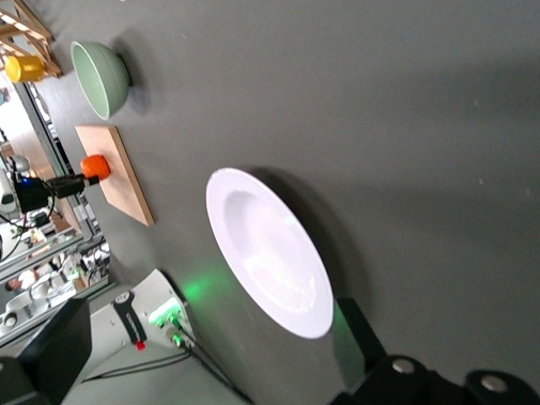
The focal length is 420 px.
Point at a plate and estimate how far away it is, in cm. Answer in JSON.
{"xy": [268, 250], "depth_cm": 52.0}
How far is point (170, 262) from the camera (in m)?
0.95
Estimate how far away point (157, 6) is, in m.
0.51
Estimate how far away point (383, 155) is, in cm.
31.7
